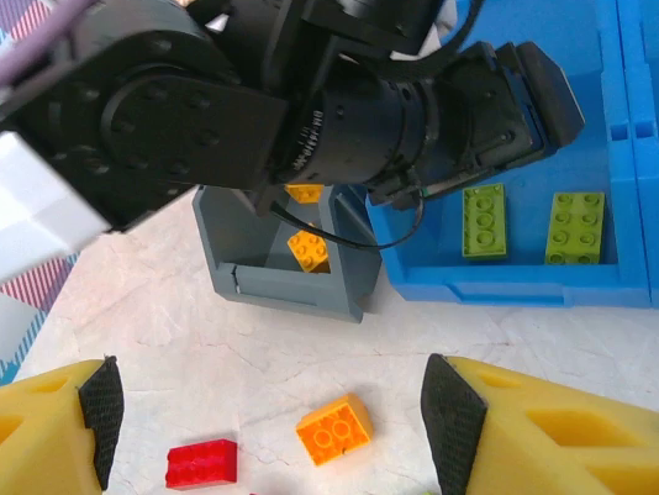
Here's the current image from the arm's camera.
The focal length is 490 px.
With the gripper not moving, is it right or left that the red brick at (x=203, y=463) must go in the image to align with it? right
On the screen, to get to the red brick at (x=203, y=463), which vertical direction does the grey bin at (x=288, y=285) need to take? down
Would the grey bin at (x=288, y=285) have to move left to line up with the gripper? yes
Direction in the image for moving the grey bin at (x=288, y=285) to the orange brick at (x=333, y=430)? Answer up or down. down
